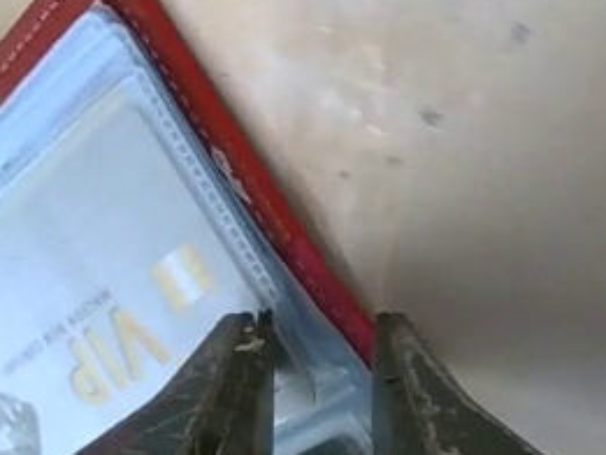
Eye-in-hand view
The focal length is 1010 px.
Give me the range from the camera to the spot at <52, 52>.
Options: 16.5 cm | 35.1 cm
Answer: 16.5 cm
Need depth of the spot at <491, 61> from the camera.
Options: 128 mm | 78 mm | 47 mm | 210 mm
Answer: 128 mm
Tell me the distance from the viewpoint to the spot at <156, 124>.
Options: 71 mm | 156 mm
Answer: 156 mm
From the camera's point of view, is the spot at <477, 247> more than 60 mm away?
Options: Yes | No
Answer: Yes
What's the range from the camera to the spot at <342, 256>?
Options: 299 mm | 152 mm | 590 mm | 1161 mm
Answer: 152 mm
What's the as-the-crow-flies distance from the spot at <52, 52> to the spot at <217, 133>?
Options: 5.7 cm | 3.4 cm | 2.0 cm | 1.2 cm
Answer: 3.4 cm
